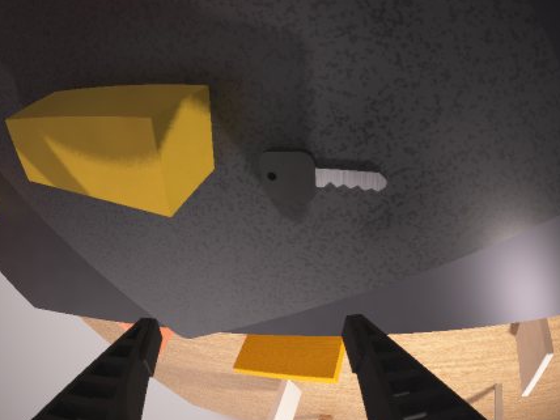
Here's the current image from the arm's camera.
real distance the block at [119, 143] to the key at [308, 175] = 7 cm.
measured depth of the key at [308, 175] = 12 cm.
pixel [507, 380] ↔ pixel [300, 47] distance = 242 cm.
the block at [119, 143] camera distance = 9 cm.
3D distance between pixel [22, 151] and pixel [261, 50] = 13 cm.
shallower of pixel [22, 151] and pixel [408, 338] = Pixel [22, 151].
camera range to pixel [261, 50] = 9 cm.
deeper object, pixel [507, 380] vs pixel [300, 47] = Pixel [507, 380].
